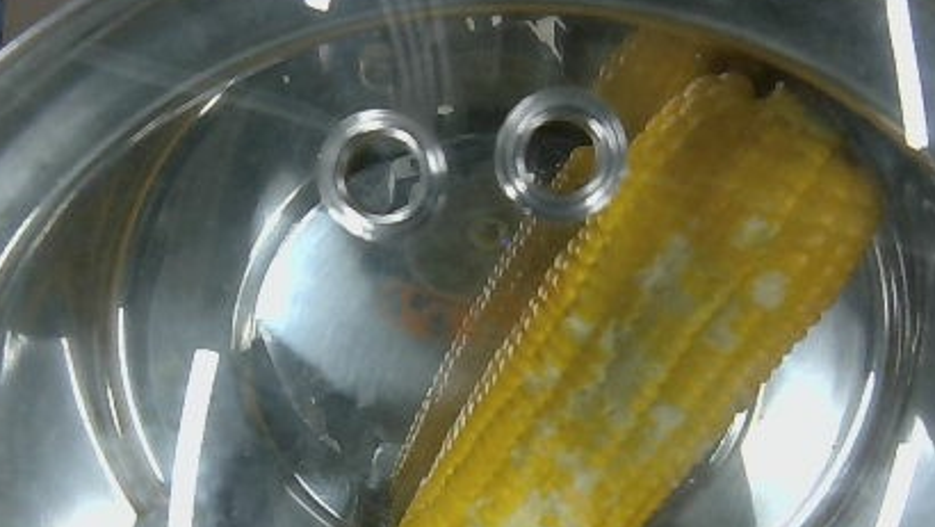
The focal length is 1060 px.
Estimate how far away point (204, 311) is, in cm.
27.3
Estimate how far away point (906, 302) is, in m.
0.232
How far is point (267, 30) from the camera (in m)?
0.153
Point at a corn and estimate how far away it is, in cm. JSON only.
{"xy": [740, 224], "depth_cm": 19.8}
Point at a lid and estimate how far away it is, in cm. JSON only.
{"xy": [167, 322], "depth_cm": 26.8}
